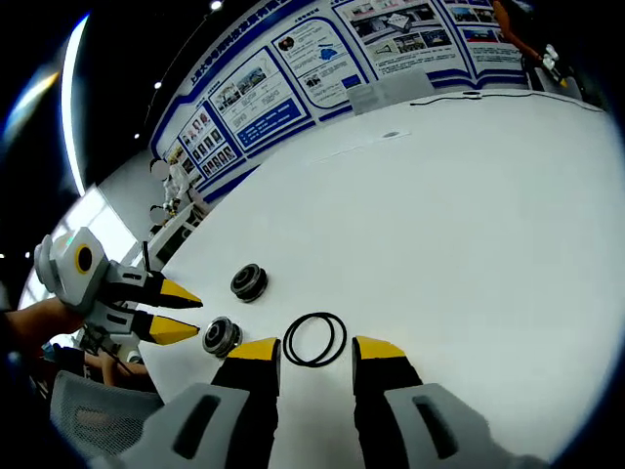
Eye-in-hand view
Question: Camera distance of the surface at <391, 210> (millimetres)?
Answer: 212

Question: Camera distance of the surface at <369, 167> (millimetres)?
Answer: 325

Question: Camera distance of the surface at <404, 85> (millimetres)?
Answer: 726

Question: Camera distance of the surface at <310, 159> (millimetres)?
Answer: 556

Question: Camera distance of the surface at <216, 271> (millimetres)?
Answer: 312

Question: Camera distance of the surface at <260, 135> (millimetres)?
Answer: 2392

